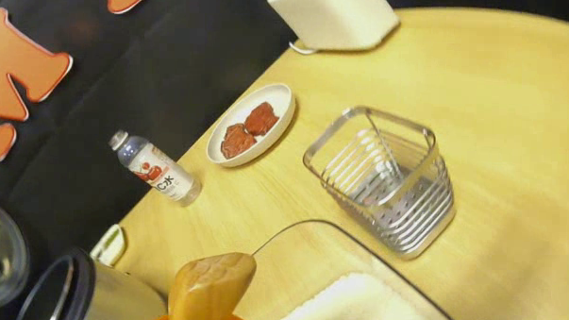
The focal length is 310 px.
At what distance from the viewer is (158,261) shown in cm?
49.7

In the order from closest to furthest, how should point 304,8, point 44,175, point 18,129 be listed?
point 304,8 → point 18,129 → point 44,175

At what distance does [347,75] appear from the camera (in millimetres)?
525

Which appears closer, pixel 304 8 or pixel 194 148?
pixel 304 8

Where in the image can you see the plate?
[251,125]

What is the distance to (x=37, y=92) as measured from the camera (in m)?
0.528

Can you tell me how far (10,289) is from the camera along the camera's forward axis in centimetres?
26.6

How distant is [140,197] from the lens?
2.523 ft

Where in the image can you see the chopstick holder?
(383, 176)

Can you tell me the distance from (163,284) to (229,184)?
232 millimetres

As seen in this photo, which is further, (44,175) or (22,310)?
(44,175)

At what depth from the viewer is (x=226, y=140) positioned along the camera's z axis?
0.611 meters

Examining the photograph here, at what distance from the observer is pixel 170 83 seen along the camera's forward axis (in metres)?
0.694

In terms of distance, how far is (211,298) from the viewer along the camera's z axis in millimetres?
94

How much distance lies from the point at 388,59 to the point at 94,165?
0.735m

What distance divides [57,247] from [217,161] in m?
0.657

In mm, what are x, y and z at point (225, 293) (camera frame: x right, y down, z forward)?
(-18, 53, 96)

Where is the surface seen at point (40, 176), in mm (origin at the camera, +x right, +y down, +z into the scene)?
(-634, 41, 603)

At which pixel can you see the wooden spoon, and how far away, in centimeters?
(207, 299), 9.3 centimeters

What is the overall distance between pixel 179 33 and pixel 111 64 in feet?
0.623
